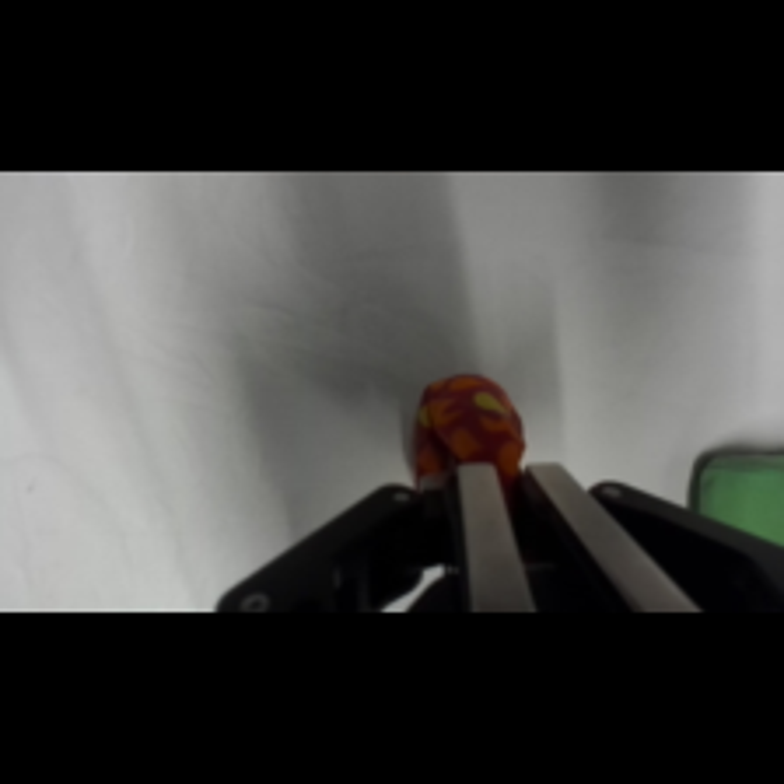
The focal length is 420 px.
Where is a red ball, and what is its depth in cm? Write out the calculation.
Location: (467, 425)
Endpoints: (414, 427), (523, 431)
Apparent span = sqrt((523 - 414)^2 + (431 - 427)^2) = 109 px
Actual span ≈ 4.0 cm
Distance from the camera = focal length * actual span / apparent span = 420 * 4.0 / 109 = 15.4 cm
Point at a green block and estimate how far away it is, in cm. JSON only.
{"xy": [743, 491], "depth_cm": 19.2}
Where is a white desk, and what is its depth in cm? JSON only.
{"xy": [211, 351], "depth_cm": 17.9}
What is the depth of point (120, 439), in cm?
18.4
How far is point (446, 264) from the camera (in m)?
0.178
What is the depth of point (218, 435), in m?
0.186
